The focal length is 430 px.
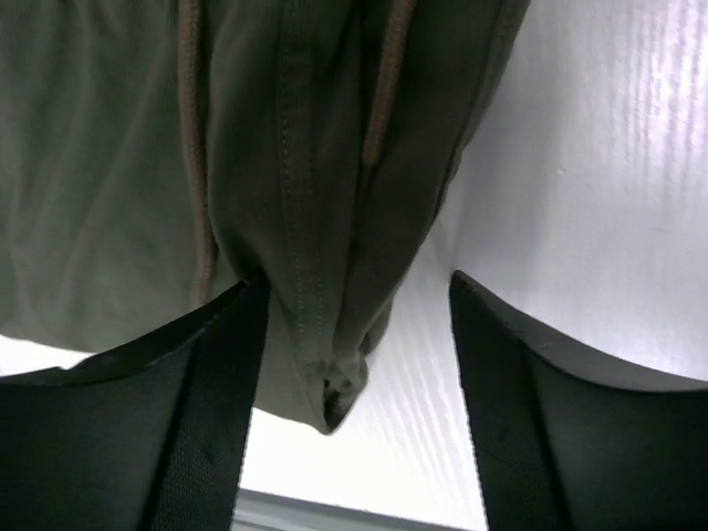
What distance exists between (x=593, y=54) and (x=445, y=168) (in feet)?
0.195

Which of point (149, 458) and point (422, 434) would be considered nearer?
point (149, 458)

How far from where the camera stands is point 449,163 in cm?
12.6

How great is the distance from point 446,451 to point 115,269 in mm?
178

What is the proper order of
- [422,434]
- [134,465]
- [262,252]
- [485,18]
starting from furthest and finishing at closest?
[422,434], [262,252], [485,18], [134,465]

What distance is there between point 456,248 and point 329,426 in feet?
0.337

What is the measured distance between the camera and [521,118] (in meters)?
0.144

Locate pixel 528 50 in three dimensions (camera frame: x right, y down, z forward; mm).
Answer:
(53, -68, 136)

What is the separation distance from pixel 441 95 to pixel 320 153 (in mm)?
38

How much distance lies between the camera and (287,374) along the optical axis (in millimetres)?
183

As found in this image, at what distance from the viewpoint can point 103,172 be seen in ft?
0.551

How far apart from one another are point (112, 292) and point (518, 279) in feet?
0.578

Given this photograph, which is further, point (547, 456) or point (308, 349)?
point (308, 349)

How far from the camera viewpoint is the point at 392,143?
4.98 inches

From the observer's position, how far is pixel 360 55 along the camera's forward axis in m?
0.118

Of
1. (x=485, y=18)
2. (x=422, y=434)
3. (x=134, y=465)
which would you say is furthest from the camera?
(x=422, y=434)

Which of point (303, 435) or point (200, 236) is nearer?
point (200, 236)

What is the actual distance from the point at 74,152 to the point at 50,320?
0.321 feet

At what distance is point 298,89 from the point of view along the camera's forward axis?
12.1 cm

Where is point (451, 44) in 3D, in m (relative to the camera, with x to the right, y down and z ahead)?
(0.024, -0.057, 0.111)

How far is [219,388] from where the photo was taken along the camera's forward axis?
102mm

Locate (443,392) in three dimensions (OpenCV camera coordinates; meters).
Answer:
(0.038, 0.059, 0.200)

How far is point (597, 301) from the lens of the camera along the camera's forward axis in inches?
6.35
